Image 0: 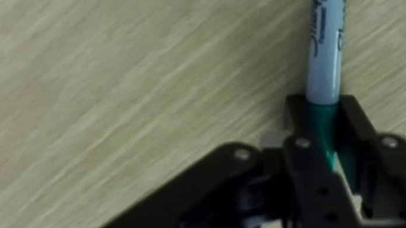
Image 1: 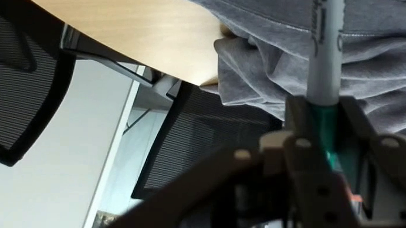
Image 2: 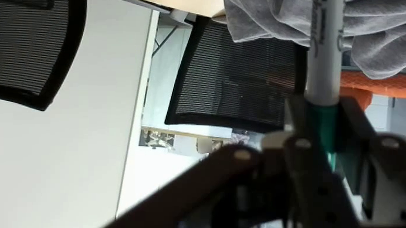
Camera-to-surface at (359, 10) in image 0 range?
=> 6.1 inches
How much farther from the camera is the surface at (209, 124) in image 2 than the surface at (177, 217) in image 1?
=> 50.6 inches
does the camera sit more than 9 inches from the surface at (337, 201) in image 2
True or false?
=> false
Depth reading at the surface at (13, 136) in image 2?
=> 66.4 inches
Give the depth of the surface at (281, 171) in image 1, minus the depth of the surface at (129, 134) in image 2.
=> -75.0 inches
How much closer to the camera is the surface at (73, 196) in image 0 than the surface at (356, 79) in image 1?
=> 9.8 inches
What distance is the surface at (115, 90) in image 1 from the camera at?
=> 82.8 inches
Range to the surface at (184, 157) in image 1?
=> 53.8 inches
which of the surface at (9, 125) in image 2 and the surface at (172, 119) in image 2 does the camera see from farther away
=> the surface at (9, 125) in image 2
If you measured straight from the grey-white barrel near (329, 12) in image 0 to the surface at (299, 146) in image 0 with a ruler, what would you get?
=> 2.0 inches
